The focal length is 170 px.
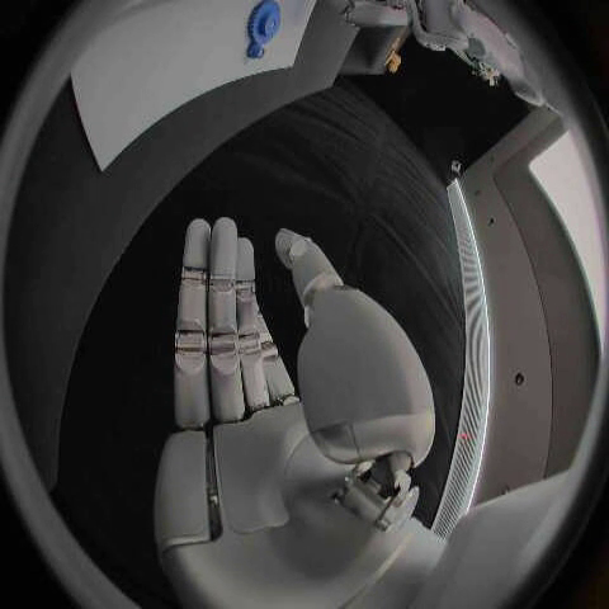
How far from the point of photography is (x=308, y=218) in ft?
2.432

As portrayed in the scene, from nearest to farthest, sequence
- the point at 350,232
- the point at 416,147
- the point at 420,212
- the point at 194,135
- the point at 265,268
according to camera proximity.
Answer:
the point at 194,135
the point at 265,268
the point at 350,232
the point at 420,212
the point at 416,147

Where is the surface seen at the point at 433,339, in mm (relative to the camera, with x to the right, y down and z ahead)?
(864, 177, 903)

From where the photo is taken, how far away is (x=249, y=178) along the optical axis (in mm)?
670

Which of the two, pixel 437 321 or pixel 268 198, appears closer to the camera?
pixel 268 198

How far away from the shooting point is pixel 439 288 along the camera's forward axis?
107.5cm

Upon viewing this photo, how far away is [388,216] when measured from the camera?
3.262ft

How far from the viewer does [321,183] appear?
2.721 feet

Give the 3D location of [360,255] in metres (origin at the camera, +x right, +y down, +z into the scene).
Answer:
(0.305, -0.197, 0.806)

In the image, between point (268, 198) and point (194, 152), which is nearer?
point (194, 152)

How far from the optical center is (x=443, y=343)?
3.116 feet

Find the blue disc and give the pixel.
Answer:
[261, 22]

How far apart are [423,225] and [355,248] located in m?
0.925

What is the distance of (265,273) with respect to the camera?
1.985 feet

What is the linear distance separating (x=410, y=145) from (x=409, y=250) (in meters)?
1.821

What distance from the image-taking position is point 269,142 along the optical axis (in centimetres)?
76.7

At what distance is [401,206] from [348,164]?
0.502m

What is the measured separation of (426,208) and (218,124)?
186.0cm
